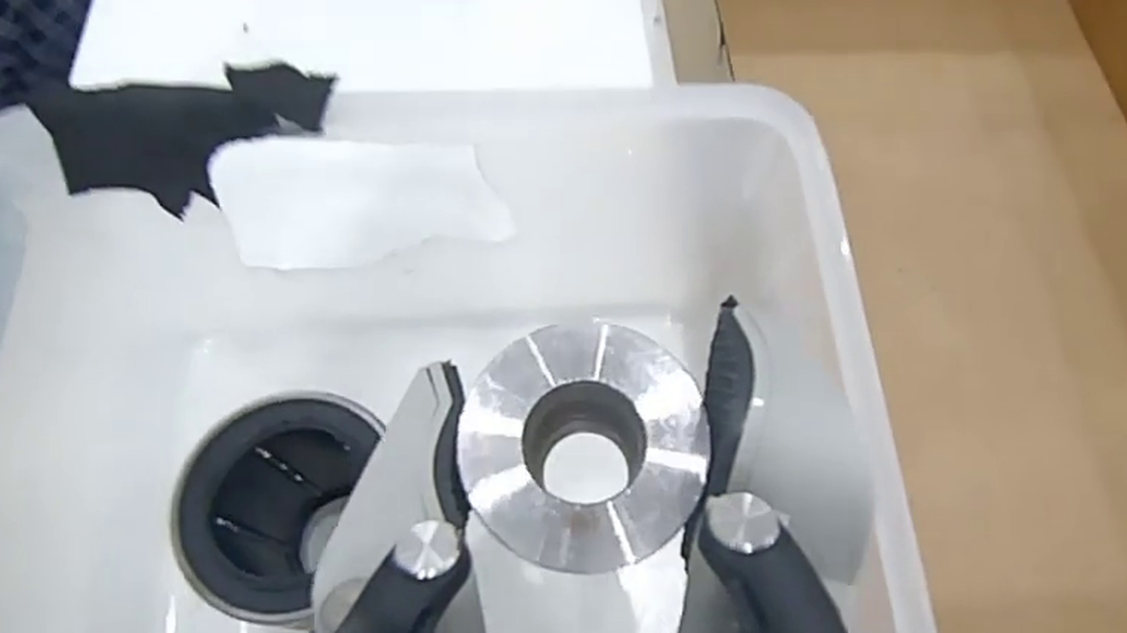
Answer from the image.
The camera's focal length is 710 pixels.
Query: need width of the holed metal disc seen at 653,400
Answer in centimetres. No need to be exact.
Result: It measures about 4cm.
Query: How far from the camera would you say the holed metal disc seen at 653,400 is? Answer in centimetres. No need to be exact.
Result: Looks like 11cm.
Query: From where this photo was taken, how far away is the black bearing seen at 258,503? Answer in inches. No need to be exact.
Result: 7in, roughly.
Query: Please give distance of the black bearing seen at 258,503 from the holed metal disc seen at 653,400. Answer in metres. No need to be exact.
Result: Best guess: 0.12m.
